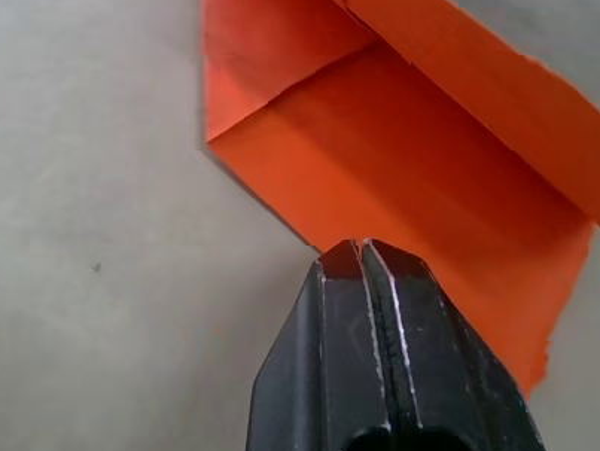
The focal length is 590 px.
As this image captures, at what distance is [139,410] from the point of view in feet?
0.282

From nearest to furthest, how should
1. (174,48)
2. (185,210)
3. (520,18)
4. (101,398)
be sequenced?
(101,398), (185,210), (174,48), (520,18)

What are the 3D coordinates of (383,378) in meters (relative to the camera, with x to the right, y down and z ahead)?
(0.009, 0.016, 0.061)

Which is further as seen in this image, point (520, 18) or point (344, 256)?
point (520, 18)

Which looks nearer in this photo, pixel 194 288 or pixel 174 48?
pixel 194 288

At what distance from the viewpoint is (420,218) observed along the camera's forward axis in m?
0.121

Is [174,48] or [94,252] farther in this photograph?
[174,48]

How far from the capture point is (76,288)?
94mm

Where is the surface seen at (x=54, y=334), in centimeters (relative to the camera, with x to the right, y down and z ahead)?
(-3.7, 1.6, 8.8)

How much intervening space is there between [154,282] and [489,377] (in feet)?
0.186

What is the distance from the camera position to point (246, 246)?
0.351ft

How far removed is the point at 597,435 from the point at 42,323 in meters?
0.099

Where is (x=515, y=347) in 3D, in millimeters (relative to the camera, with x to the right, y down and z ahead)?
(41, 23, 110)

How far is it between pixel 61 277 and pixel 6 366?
0.016 metres

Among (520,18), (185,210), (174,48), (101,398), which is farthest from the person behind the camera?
(520,18)

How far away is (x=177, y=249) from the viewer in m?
0.103

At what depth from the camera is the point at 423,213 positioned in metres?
0.123

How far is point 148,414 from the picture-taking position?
8.6 cm

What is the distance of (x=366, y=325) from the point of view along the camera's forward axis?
6.8cm

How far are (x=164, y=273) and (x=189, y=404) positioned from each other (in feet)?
0.074

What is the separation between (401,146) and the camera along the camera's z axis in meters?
0.131

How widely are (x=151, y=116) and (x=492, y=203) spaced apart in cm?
7.5
